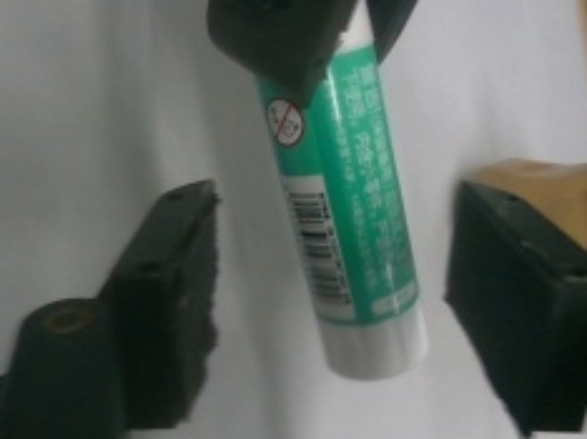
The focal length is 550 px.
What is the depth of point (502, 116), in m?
0.305
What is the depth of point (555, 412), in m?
0.077
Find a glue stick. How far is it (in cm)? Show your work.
Position in the image: (329, 139)
Edge pixels: (290, 203), (396, 183)
Apparent size = sqrt((396 - 290)^2 + (203 - 183)^2) = 108 px
Real size ≈ 2.2 cm
Distance from the camera = focal length * real size / apparent size = 550 * 2.2 / 108 = 11.2 cm
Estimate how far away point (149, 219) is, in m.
0.085
